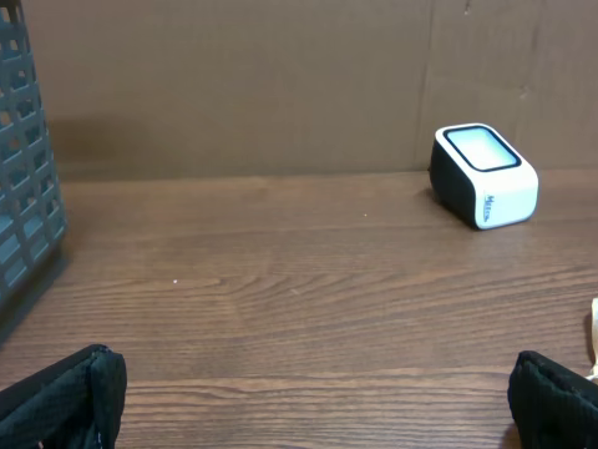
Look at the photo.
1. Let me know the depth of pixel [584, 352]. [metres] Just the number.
0.301
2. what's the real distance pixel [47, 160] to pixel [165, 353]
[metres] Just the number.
0.220
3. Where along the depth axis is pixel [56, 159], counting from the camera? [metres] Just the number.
0.635
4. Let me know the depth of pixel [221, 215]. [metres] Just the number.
0.521
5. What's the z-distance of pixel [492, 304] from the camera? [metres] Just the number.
0.353
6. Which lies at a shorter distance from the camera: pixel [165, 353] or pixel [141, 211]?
pixel [165, 353]
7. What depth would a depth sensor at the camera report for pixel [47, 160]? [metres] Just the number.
0.390
